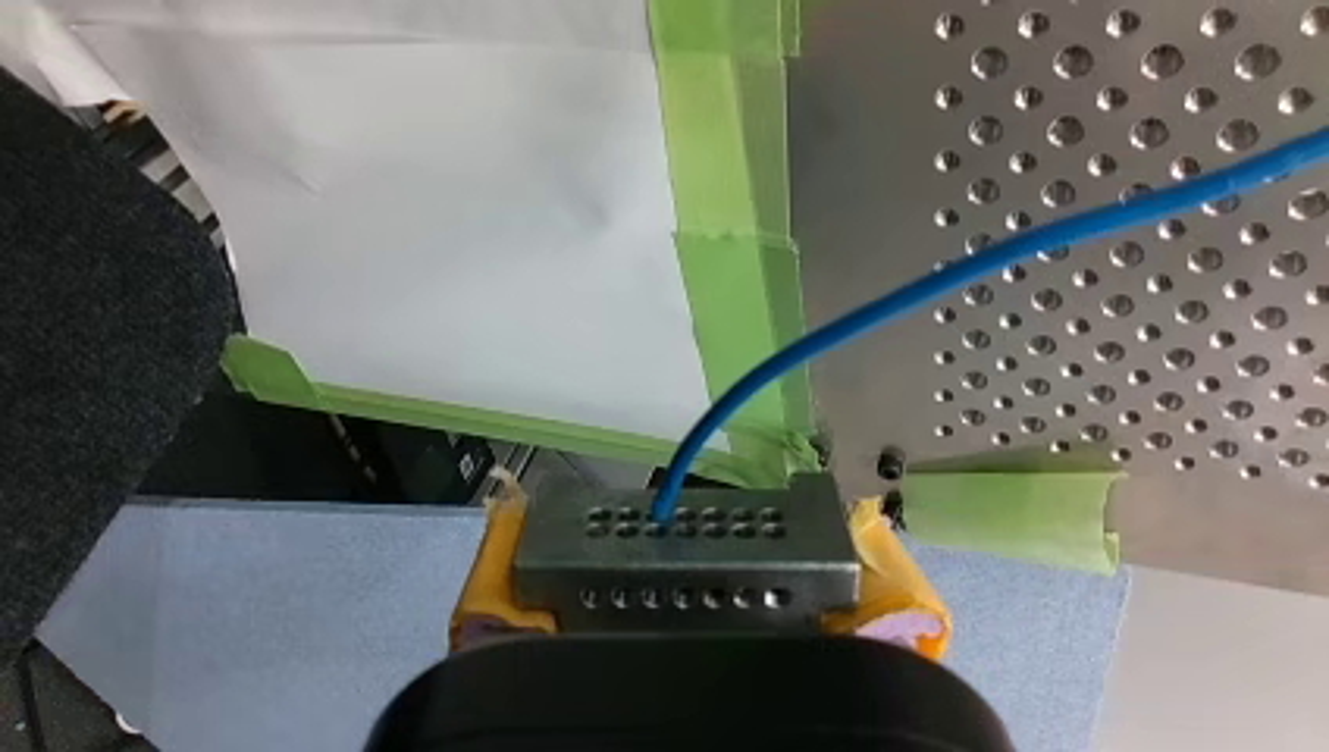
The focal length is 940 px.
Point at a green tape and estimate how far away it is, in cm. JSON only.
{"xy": [1026, 515], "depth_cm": 36.3}
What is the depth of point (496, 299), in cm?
39.6
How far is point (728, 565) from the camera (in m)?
0.109
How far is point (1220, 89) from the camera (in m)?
0.230
